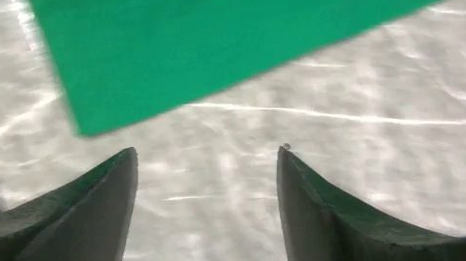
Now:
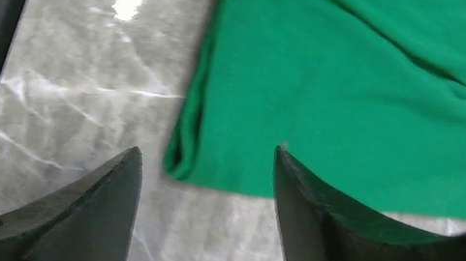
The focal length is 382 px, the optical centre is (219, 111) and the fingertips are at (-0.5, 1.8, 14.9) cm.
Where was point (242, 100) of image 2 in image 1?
[94, 70]
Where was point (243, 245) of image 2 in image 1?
[172, 147]
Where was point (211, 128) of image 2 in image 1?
[79, 100]
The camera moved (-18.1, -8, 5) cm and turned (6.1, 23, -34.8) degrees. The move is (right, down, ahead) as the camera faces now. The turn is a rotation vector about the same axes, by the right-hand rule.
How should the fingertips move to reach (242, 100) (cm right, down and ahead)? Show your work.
Same point in image 1: (94, 70)
Lens distortion: small
Corrected for the turn = (94, 70) rotated by (-6.1, -23, 34.8) degrees = (-50, -25)
Disparity in x = -50 - 242 = -292 px
Pixels from centre = -50 - 219 = -269 px
Depth = (focal length * move right - pixels from centre * move ahead) / disparity = (382 * (-18.1) - (-269) * 5) / (-292) = (-6914.2 - (-1345)) / (-292) = -5569.2 / (-292) = 19.1 cm
Right of the camera = (x - centre x) * depth / focal length = (242 - 219) * 19.1 / 382 = 1.2 cm
Down from the camera = (y - centre y) * depth / focal length = (100 - 111) * 19.1 / 382 = -0.6 cm
From the fingertips = (right, down, depth) - fingertips = (1.2, -0.6, 19.1) - (-0.5, 1.8, 14.9) = (1.7, -2.4, 4.2) cm
Would closing now pinch that exact spot? no
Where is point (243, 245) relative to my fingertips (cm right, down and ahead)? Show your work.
Same point in image 1: (172, 147)
Lens distortion: small
Corrected for the turn = (172, 147) rotated by (-6.1, -23, 34.8) degrees = (-22, 105)
Disparity in x = -22 - 243 = -265 px
Pixels from centre = -22 - 219 = -241 px
Depth = (focal length * move right - pixels from centre * move ahead) / disparity = (382 * (-18.1) - (-241) * 5) / (-265) = (-6914.2 - (-1205)) / (-265) = -5709.2 / (-265) = 21.5 cm
Right of the camera = (x - centre x) * depth / focal length = (243 - 219) * 21.5 / 382 = 1.4 cm
Down from the camera = (y - centre y) * depth / focal length = (245 - 111) * 21.5 / 382 = 7.5 cm
From the fingertips = (right, down, depth) - fingertips = (1.4, 7.5, 21.5) - (-0.5, 1.8, 14.9) = (1.9, 5.7, 6.6) cm
Would closing now pinch that exact spot? no
